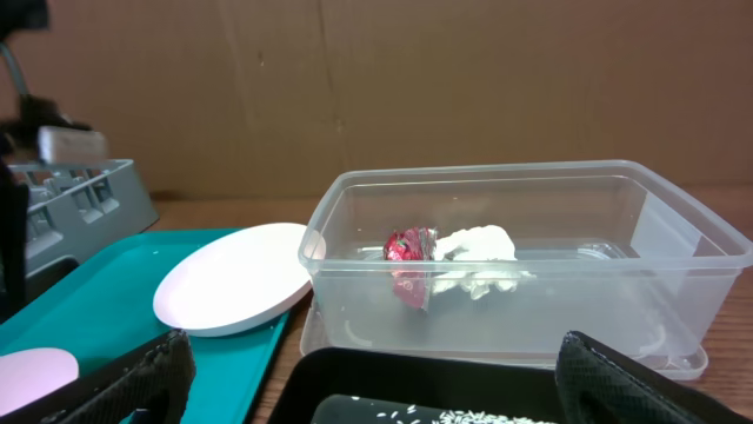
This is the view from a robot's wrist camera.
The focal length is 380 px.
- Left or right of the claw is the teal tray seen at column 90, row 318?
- left
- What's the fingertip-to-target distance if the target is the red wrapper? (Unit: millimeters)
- about 313 mm
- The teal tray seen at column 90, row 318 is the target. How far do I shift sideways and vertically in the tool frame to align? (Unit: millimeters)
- left by 307 mm and down by 204 mm
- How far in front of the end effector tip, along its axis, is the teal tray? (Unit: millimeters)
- about 248 mm
